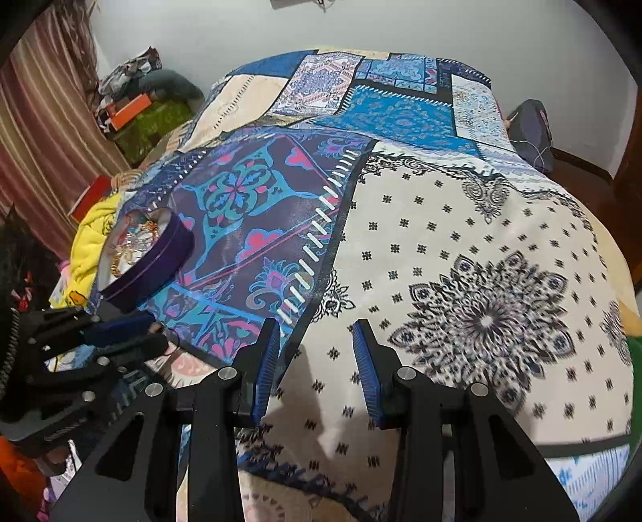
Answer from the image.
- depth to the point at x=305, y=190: 19.2 cm.
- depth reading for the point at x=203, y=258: 19.7 cm.
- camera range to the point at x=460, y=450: 4.9 cm.
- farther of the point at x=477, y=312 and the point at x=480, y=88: The point at x=480, y=88.
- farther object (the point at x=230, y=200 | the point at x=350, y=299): The point at x=230, y=200.
